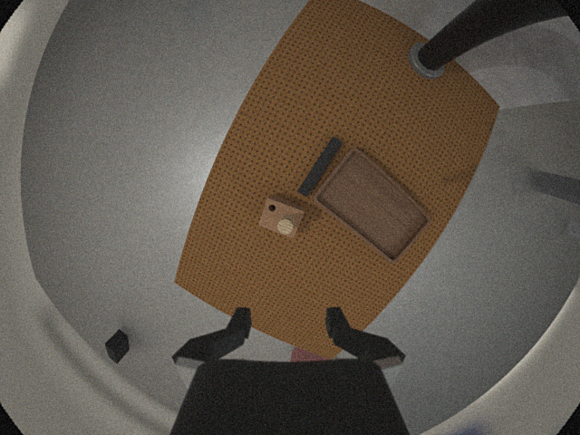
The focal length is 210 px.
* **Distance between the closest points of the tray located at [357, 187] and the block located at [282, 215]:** 2.6 cm
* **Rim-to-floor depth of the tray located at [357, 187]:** 1.5 cm
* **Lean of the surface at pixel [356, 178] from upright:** 90°
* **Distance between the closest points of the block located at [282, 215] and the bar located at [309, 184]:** 2.4 cm
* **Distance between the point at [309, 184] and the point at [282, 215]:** 8.3 cm
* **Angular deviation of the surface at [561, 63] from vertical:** 0°
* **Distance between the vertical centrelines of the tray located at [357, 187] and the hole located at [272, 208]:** 21.6 cm
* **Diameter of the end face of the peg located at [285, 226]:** 2.9 cm
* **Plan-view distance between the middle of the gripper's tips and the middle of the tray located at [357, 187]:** 14.7 cm
